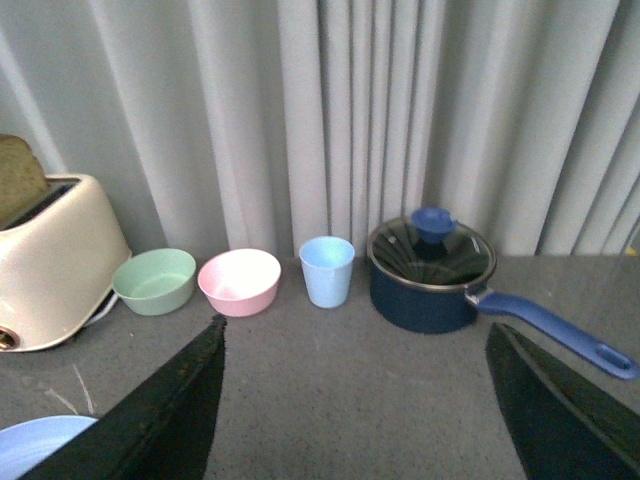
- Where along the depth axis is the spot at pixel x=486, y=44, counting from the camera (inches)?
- Depth: 19.3 inches.
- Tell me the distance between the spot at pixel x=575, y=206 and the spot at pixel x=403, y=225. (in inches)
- roughly 11.0 inches
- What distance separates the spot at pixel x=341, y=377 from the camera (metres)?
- 0.468 metres, roughly.
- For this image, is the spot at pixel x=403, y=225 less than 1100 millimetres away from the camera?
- yes
